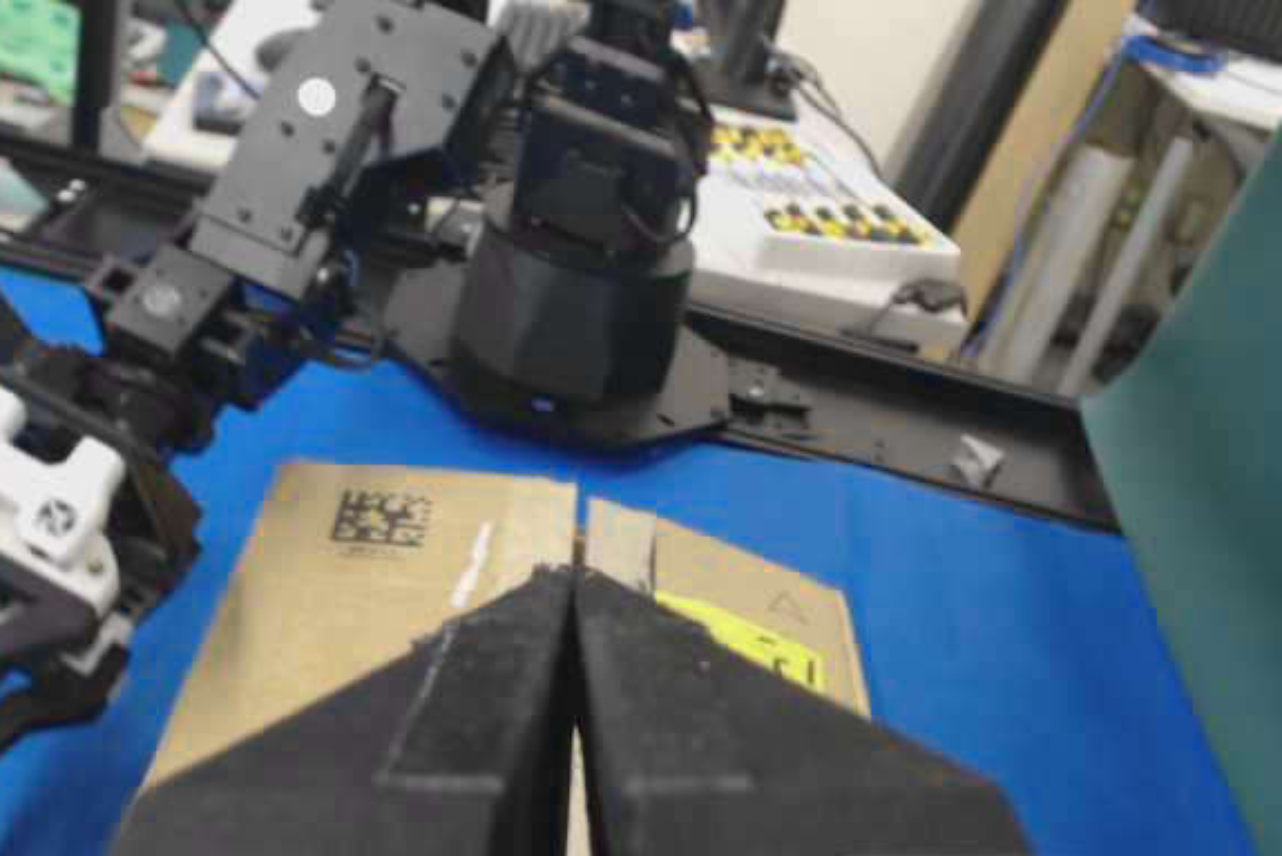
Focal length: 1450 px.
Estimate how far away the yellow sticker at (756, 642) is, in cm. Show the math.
Real size ≈ 6.2 cm
Endpoints: (657, 593), (823, 676)
Apparent size = √((823 - 657)² + (676 - 593)²) = 186 px
Distance from the camera = focal length · real size / apparent size = 1450 · 6.2 / 186 = 48.3 cm
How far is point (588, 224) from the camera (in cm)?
76.7
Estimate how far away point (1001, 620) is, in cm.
75.2
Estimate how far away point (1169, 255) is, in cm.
356.2
